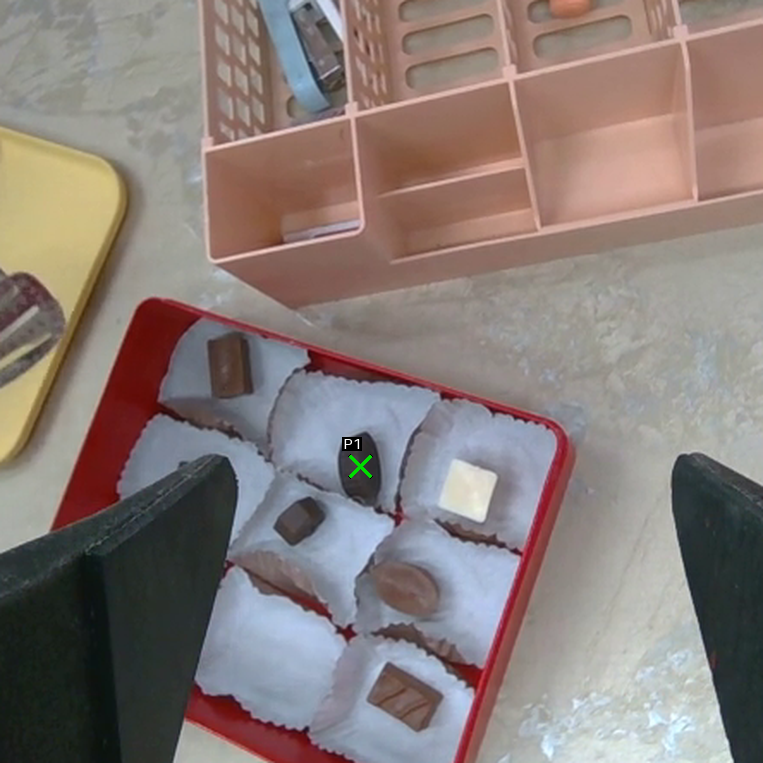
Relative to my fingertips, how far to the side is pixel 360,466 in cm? 5.2 cm to the left
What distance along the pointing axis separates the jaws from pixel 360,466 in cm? around 14.1 cm
